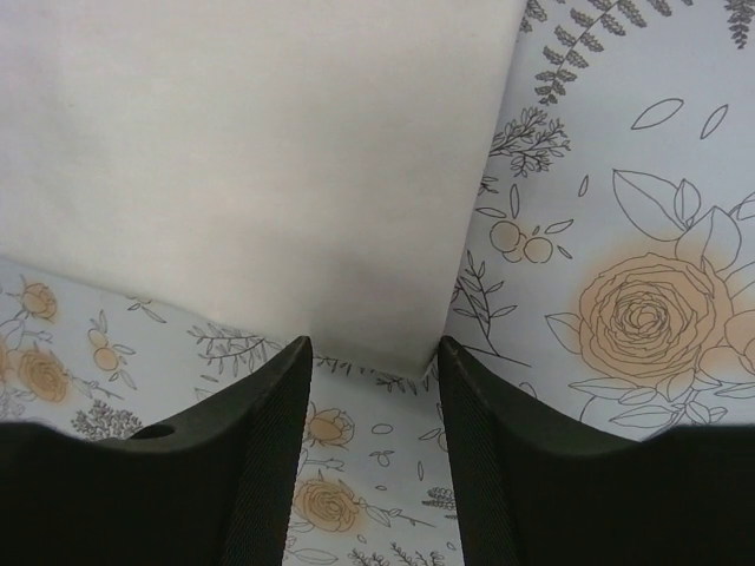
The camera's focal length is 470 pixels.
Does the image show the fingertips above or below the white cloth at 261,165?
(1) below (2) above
1
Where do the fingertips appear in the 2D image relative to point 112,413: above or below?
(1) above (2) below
1
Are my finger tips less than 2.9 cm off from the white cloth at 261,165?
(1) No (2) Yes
1
